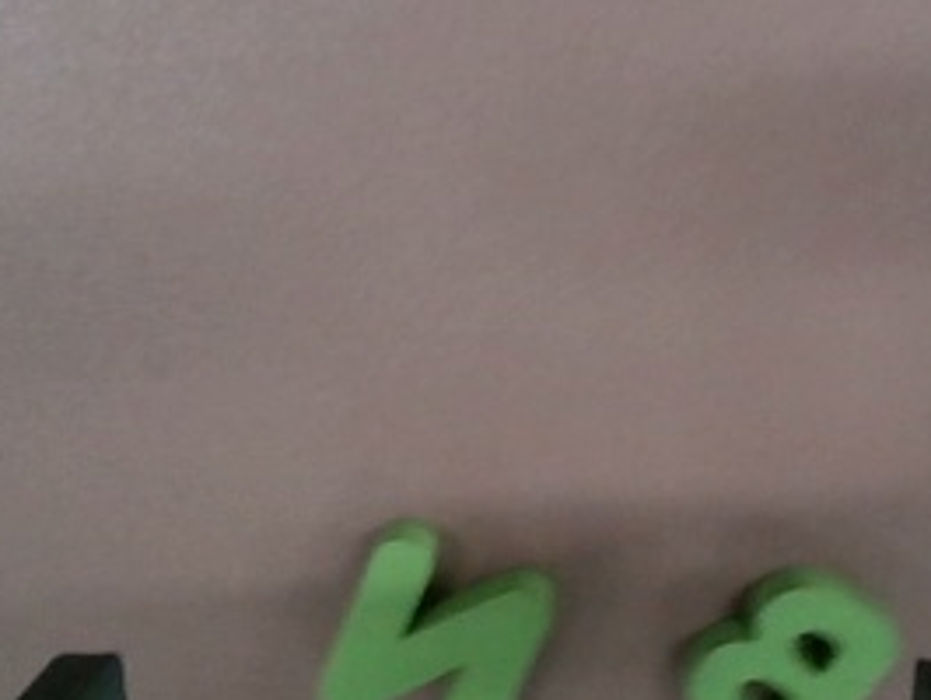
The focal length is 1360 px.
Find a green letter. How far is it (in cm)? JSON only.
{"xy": [477, 638], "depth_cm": 21.6}
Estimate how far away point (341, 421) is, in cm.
21.9
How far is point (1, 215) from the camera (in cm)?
21.4
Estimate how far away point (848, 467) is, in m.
0.220
